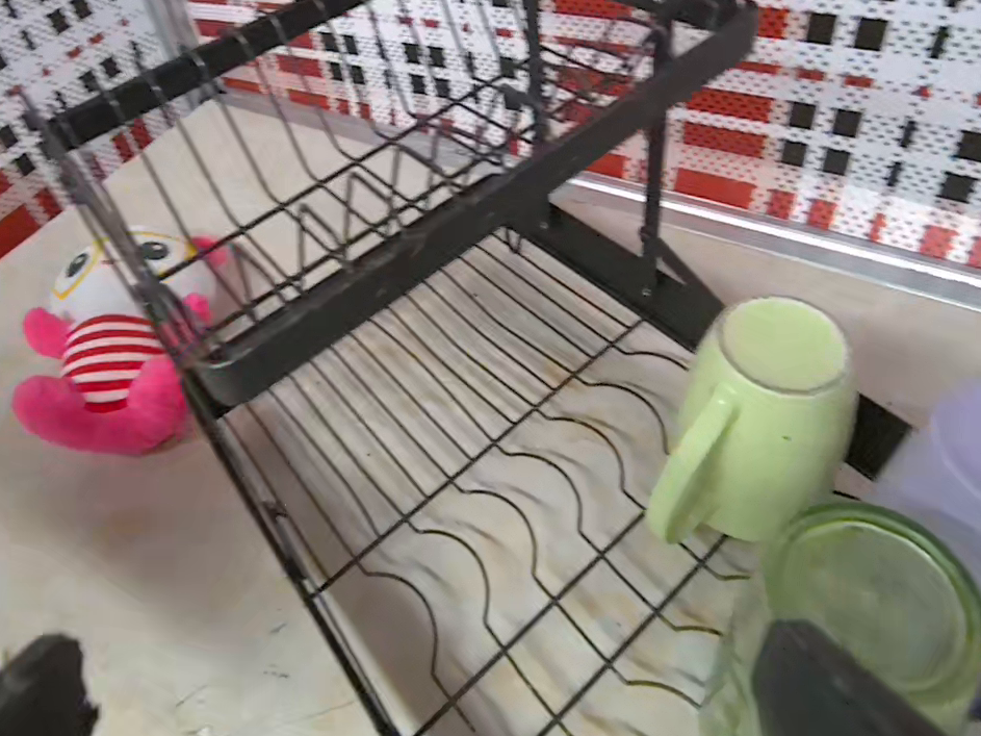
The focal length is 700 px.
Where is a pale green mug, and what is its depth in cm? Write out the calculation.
Location: (773, 399)
Edge pixels: (728, 535), (803, 301)
Size in pixels = √((803 - 728)² + (535 - 301)²) = 246 px
Physical size ≈ 12.0 cm
Distance = focal length × physical size / size in pixels = 700 × 12.0 / 246 = 34.1 cm
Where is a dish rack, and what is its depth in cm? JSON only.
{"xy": [433, 364], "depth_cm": 50.6}
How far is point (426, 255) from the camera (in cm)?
23.8
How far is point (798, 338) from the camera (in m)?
0.330
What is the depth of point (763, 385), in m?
0.317
